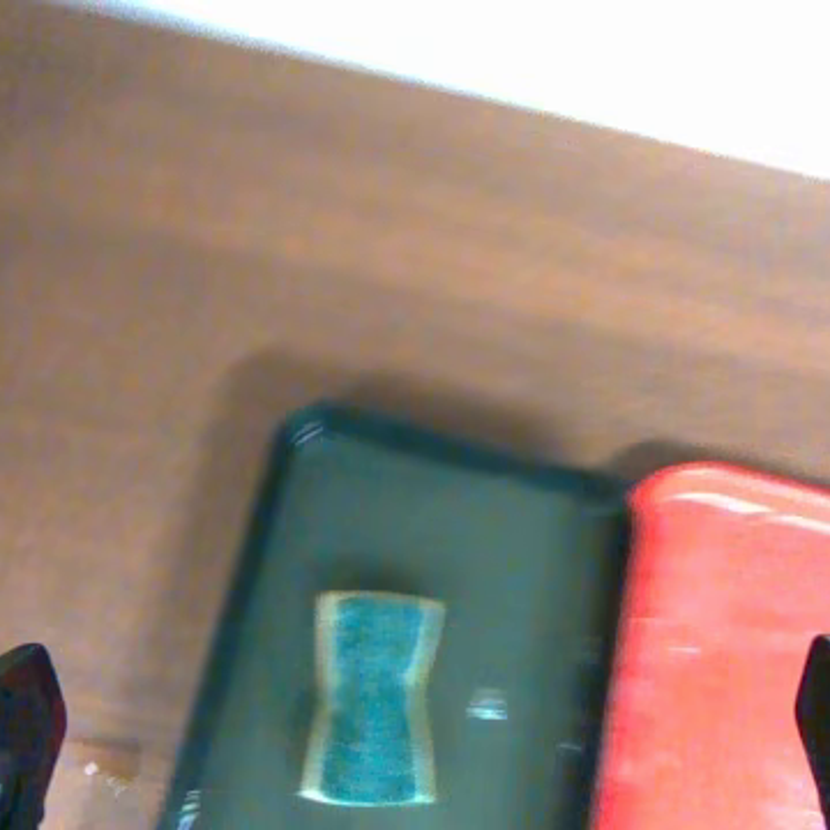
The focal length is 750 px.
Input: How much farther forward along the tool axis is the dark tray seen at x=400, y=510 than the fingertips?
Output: 0.262 m
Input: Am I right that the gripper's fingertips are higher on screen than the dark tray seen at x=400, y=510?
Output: no
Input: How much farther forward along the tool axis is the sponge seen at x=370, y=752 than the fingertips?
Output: 0.164 m
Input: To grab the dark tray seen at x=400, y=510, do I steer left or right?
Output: left
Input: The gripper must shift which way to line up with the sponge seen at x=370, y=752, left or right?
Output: left
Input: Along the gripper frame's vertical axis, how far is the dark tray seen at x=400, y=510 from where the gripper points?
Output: 0.146 m down
